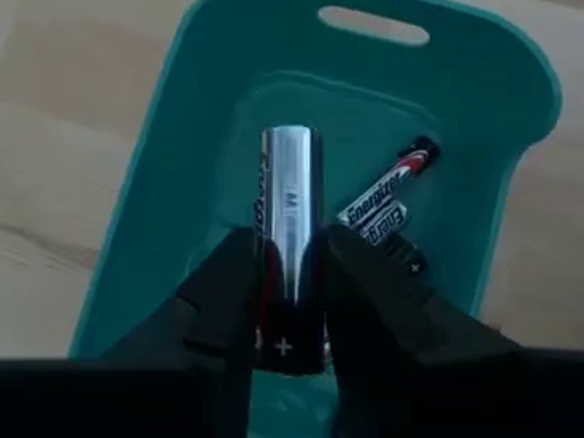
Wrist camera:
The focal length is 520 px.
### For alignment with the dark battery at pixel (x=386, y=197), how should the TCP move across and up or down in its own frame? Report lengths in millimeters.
42 mm right, 20 mm down

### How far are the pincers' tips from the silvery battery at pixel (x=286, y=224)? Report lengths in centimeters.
roughly 1.3 cm

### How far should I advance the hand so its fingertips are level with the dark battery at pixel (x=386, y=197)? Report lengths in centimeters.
roughly 6.5 cm

